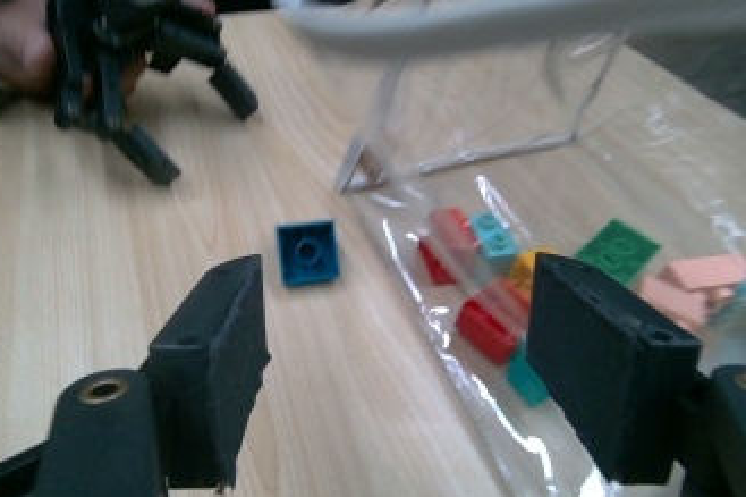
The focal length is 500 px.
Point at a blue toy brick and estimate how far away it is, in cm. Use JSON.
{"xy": [307, 239], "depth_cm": 26.8}
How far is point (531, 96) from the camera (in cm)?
43.4
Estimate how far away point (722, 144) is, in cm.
40.9
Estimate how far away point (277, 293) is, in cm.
27.2
